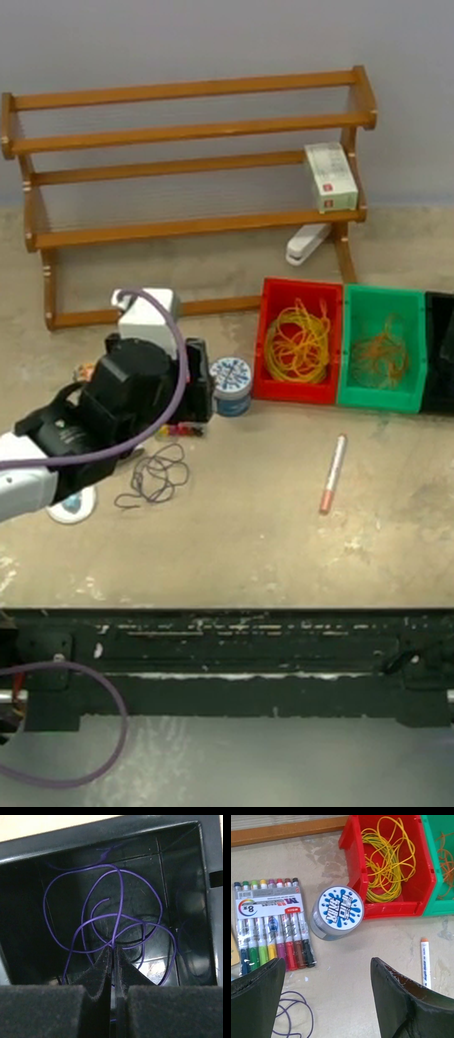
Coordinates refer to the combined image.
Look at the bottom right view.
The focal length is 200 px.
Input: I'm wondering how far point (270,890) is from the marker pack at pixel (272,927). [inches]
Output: 2.2 in
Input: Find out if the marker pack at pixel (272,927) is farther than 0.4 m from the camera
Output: no
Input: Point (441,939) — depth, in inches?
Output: 14.8 in
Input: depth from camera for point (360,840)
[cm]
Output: 27.9 cm
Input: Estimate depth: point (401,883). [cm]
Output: 37.0 cm
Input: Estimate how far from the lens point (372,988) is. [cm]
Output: 31.6 cm
